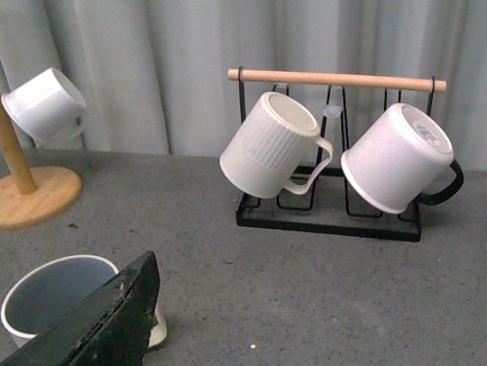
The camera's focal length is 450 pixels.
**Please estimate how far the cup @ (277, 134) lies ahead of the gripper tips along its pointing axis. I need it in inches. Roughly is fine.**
14 inches

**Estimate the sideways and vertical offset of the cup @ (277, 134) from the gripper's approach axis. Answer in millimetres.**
left by 29 millimetres / down by 140 millimetres

